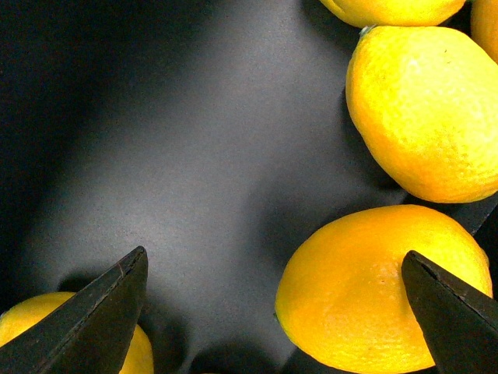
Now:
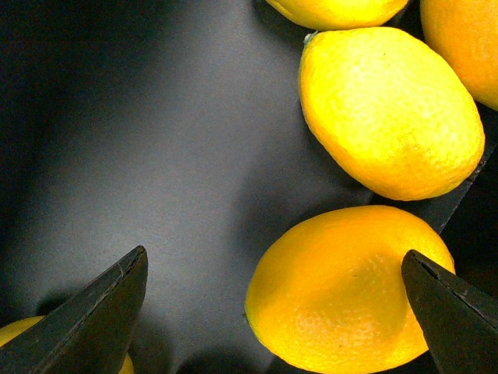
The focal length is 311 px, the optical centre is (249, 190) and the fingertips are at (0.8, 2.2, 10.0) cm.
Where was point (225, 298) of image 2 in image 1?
[248, 289]
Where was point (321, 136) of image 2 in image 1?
[366, 127]
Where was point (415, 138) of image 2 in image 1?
[464, 137]
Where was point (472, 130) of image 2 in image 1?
out of view
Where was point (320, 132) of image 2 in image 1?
[365, 123]
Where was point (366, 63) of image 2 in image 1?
[425, 58]
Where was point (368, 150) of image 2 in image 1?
[413, 145]
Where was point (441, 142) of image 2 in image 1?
[488, 144]
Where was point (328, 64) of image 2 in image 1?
[386, 55]
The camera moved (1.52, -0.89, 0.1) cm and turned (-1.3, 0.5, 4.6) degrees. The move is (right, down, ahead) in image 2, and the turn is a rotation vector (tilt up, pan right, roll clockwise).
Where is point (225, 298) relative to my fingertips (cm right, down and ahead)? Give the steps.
In image 1: (248, 289)
Lens distortion: small
With the camera's turn undone = (248, 289) rotated by (1.3, -0.5, -4.6) degrees = (253, 281)
Parallax in x = 253 − 225 = 28 px
Pixels from centre = 253 − 249 = 4 px
Depth = (focal length × move right − pixels from centre × move ahead) / parallax = (311 × 1.52 − 4 × 0.1) / 28 = (472.72 − 0.4) / 28 = 472.32 / 28 = 16.9 cm
Right of the camera = (x − centre x) × depth / focal length = (225 − 249) × 16.9 / 311 = -1.3 cm
Down from the camera = (y − centre y) × depth / focal length = (298 − 190) × 16.9 / 311 = 5.9 cm
Offset = (right, down, depth) − fingertips = (-1.3, 5.9, 16.9) − (0.8, 2.2, 10.0) = (-2.1, 3.7, 6.9) cm
Between the fingers? no
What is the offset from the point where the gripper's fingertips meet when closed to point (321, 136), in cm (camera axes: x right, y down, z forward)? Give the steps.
In image 1: (366, 127)
Lens distortion: small
With the camera's turn undone = (366, 127) rotated by (1.3, -0.5, -4.6) degrees = (358, 111)
Parallax in x = 358 − 321 = 37 px
Pixels from centre = 358 − 249 = 109 px
Depth = (focal length × move right − pixels from centre × move ahead) / parallax = (311 × 1.52 − 109 × 0.1) / 37 = (472.72 − 10.9) / 37 = 461.82 / 37 = 12.5 cm
Right of the camera = (x − centre x) × depth / focal length = (321 − 249) × 12.5 / 311 = 2.9 cm
Down from the camera = (y − centre y) × depth / focal length = (136 − 190) × 12.5 / 311 = -2.2 cm
Offset = (right, down, depth) − fingertips = (2.9, -2.2, 12.5) − (0.8, 2.2, 10.0) = (2.1, -4.4, 2.5) cm
Between the fingers? no
